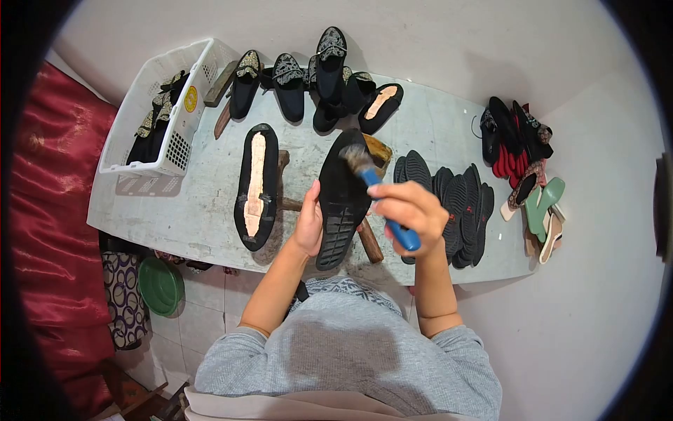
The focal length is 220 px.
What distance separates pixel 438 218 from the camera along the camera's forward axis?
0.200 meters

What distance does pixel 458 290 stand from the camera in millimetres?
994

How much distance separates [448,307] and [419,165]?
14.92 inches

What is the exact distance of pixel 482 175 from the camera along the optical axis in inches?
24.26

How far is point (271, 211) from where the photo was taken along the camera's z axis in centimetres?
37.5

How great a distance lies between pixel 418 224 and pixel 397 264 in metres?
0.391

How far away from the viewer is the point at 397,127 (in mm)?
619

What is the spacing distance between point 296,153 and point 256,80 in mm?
292

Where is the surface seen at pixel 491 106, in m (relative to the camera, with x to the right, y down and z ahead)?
(0.583, -0.394, 0.619)

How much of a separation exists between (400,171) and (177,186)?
65.4 cm

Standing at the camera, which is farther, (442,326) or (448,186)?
(448,186)

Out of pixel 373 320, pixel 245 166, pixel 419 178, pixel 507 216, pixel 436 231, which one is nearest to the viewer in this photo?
pixel 436 231

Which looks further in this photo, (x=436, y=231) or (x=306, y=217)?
(x=306, y=217)

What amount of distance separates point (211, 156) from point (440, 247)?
61.6 centimetres

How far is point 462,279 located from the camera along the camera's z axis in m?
0.552

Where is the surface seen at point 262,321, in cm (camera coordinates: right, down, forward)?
(-13.4, 19.2, 31.1)

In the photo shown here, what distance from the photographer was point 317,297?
1.098 feet

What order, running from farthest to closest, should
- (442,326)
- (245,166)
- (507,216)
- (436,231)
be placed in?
(507,216) > (245,166) > (442,326) > (436,231)

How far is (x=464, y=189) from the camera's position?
1.800ft

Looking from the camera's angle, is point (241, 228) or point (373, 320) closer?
point (373, 320)

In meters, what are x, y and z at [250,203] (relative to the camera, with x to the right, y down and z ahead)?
(-0.165, -0.009, 0.369)

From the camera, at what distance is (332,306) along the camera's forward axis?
1.049ft

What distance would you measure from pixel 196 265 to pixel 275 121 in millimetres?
1034
